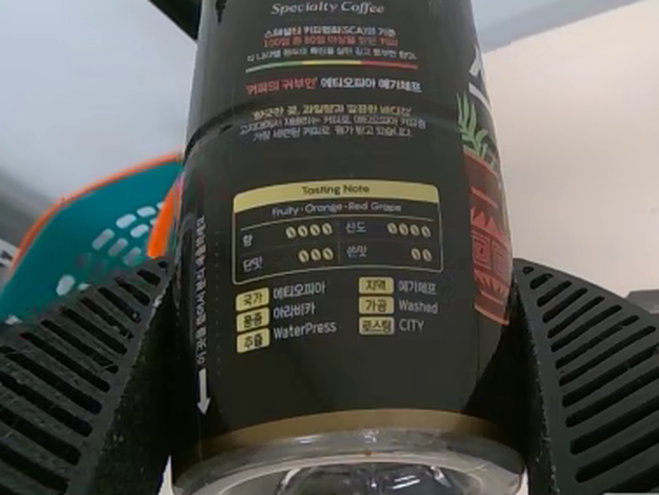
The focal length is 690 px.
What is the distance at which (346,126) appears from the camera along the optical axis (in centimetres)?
10.7

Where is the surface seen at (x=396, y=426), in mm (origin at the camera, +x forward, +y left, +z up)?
(89, -9, -23)

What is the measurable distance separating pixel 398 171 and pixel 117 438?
0.177 feet

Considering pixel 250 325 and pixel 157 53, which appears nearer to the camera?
pixel 250 325

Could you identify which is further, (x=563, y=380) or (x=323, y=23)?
(x=323, y=23)

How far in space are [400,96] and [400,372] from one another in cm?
4.5

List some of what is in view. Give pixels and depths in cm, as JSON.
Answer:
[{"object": "bottle", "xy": [346, 197], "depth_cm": 10.2}]

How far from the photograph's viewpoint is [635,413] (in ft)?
0.26

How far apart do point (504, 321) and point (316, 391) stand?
3.2 cm

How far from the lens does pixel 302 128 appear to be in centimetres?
10.7

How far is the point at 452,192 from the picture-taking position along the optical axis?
0.10 metres

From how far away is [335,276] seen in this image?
9.6 cm

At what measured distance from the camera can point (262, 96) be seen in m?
0.11

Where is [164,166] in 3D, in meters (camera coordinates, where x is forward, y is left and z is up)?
(0.655, 0.150, 0.074)

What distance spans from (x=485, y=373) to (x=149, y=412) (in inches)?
1.93

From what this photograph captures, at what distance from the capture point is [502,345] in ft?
0.33

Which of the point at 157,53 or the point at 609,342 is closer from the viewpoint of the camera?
the point at 609,342

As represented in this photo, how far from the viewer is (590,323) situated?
0.10 meters
